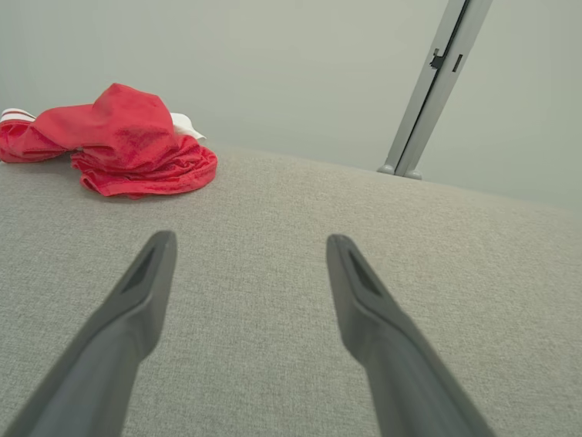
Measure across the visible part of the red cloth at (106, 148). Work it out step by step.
Physical size: about 10.3 cm
Opposite edges: (93, 190), (126, 86)
Size in the image = sqrt((126 - 93)^2 + (190 - 86)^2) = 109 px
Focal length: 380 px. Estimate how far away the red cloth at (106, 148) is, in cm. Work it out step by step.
Distance from the camera = focal length * physical size / size in the image = 380 * 10.3 / 109 = 35.9 cm
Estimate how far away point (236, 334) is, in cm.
26.4
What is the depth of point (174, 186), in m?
0.378
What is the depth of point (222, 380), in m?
0.238
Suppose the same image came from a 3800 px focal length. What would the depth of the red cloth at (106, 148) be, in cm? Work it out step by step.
Distance from the camera = focal length * physical size / size in the image = 3800 * 10.3 / 109 = 359.1 cm
